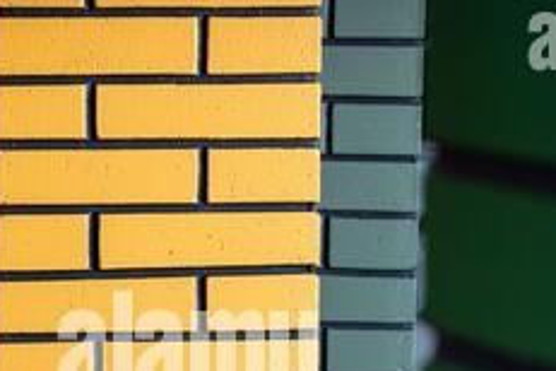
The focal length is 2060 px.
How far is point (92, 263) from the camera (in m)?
2.172
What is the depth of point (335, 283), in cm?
254.7
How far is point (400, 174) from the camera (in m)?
2.534
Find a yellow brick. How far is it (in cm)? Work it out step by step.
Position in the image: (210, 112)
Edge pixels: (99, 112), (318, 112)
Size in pixels = 318 - 99 = 219 px
Physical size: about 22.9 cm
Distance = focal length * physical size / size in pixels = 2060 * 22.9 / 219 = 215.4 cm
